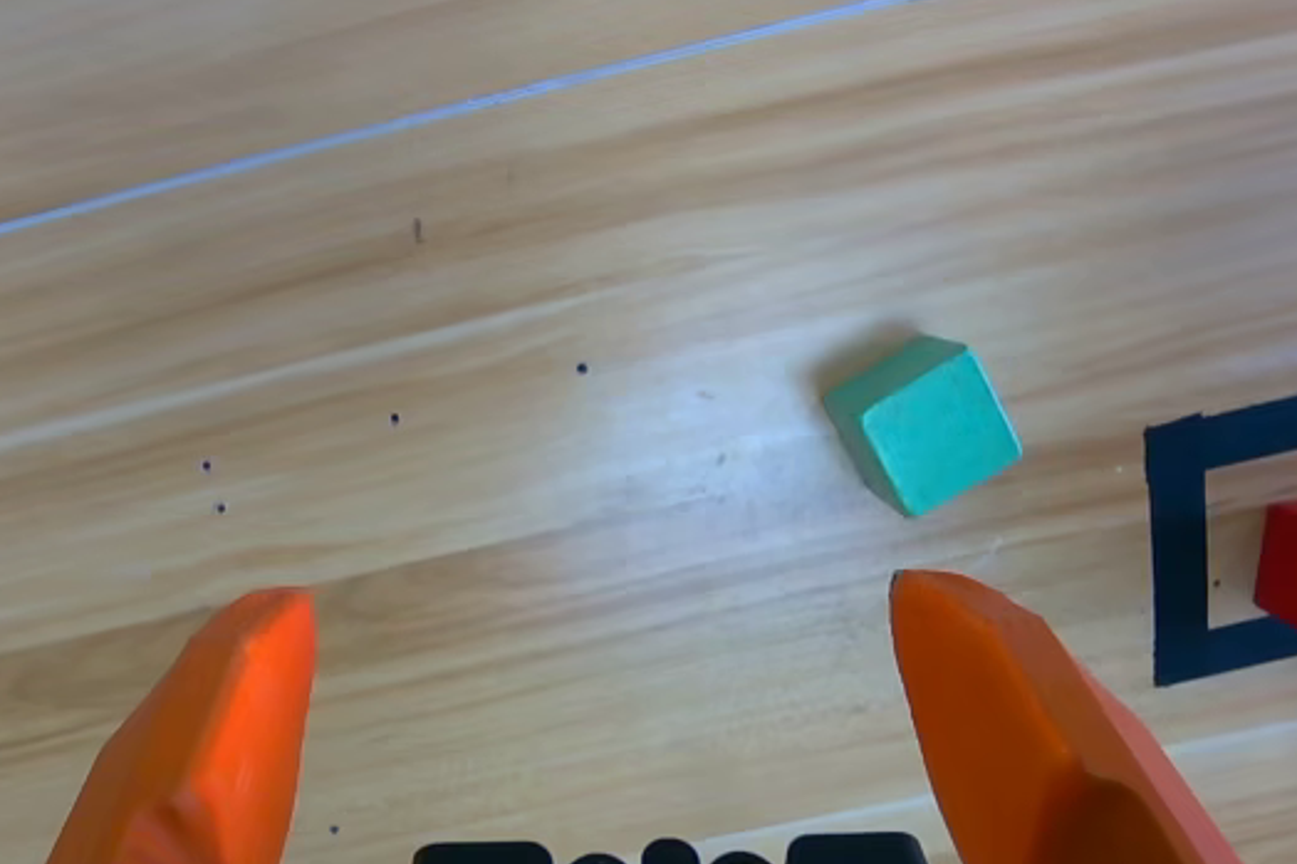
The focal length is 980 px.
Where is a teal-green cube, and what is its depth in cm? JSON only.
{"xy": [919, 424], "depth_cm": 30.0}
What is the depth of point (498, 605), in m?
0.363
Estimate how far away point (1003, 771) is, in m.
0.114
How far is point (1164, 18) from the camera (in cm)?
30.1
